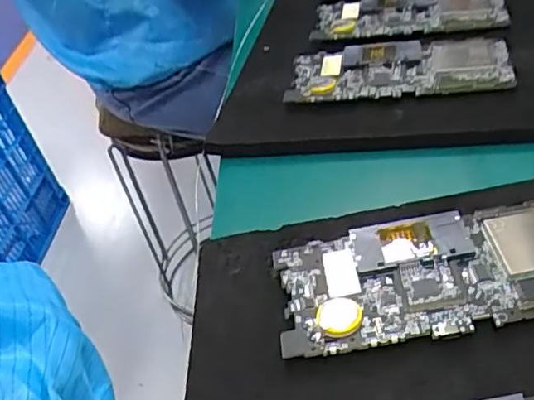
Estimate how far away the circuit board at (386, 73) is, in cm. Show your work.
Edge pixels: (293, 76), (511, 62)
Actual size ≈ 15.2 cm
Size in pixels = √((511 - 293)² + (76 - 62)²) = 218 px
Focal length ≈ 580 px
Depth = focal length × actual size / size in pixels = 580 × 15.2 / 218 = 40.4 cm
